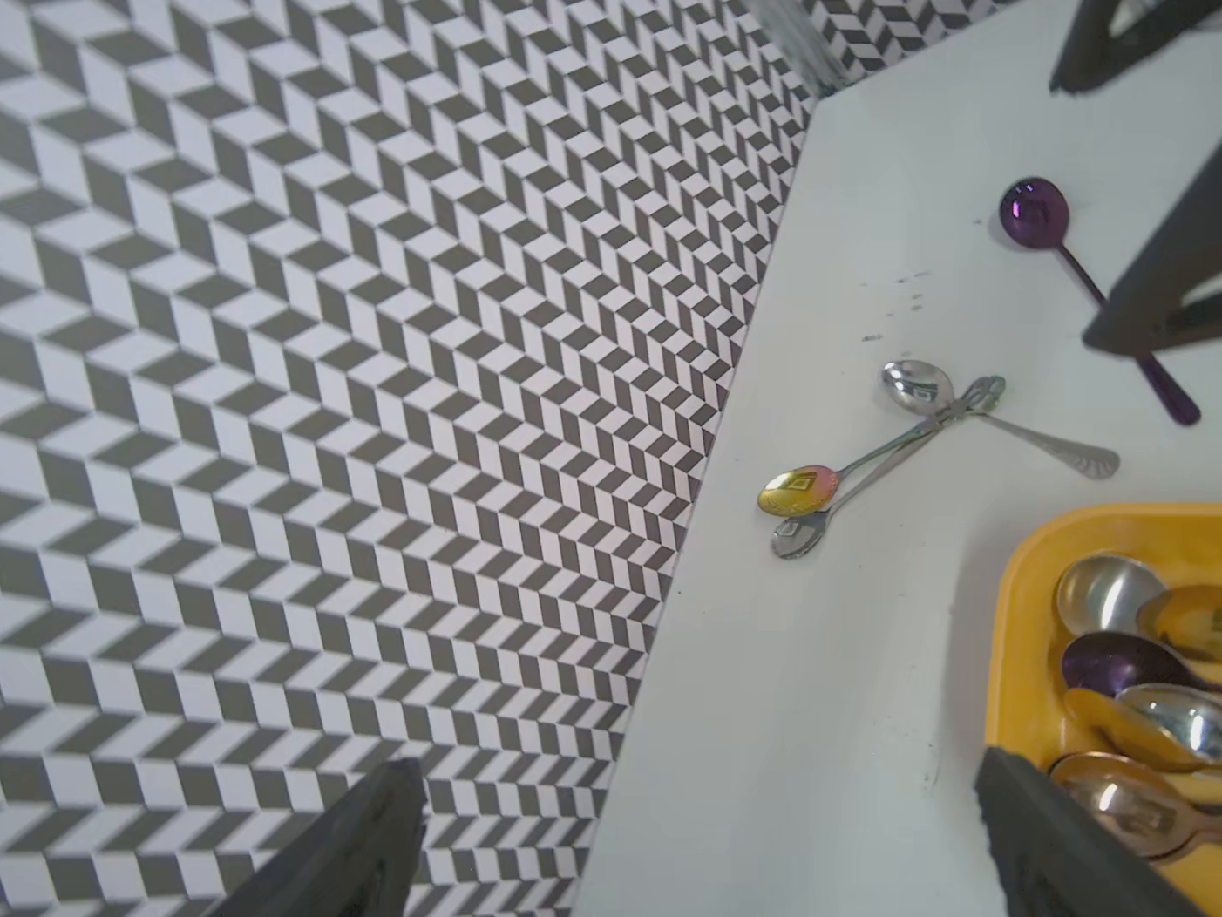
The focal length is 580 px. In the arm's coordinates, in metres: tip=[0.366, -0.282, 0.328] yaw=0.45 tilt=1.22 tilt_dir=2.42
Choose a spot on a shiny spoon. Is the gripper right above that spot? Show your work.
Shiny spoon: at (1127, 795)
Where the gripper would land: (1120, 804)
Offset right in the image ~ 0.004 m
Offset up in the image ~ 0.004 m
Image right, in the arm's axes = (cos(yaw), sin(yaw)) = (cos(0.45), sin(0.45)) = (0.900, 0.435)
Image up, in the arm's axes = (-sin(yaw), cos(yaw)) = (-0.435, 0.900)
Move = offset right * image right + offset up * image up = 0.004 * (0.900, 0.435) + 0.004 * (-0.435, 0.900) = (0.002, 0.005) m
Goal = tip + move = (0.366, -0.282) + (0.002, 0.005) = (0.368, -0.277) m
Distance to move = sqrt(0.002**2 + 0.005**2) = 0.005 m
Lined up (within 0.02 m)? 0.005 < 0.02, so yes
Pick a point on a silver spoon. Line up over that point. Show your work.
Silver spoon: at (796, 537)
Where the gripper would land: (1120, 804)
Offset right in the image ~ -0.165 m
Offset up in the image ~ 0.181 m
Image right, in the arm's axes = (cos(yaw), sin(yaw)) = (cos(0.45), sin(0.45)) = (0.900, 0.435)
Image up, in the arm's axes = (-sin(yaw), cos(yaw)) = (-0.435, 0.900)
Move = offset right * image right + offset up * image up = -0.165 * (0.900, 0.435) + 0.181 * (-0.435, 0.900) = (-0.227, 0.091) m
Goal = tip + move = (0.366, -0.282) + (-0.227, 0.091) = (0.139, -0.191) m
Distance to move = sqrt((-0.227)**2 + 0.091**2) = 0.245 m
Lined up already (within 0.02 m)? 0.245 >= 0.02, so no
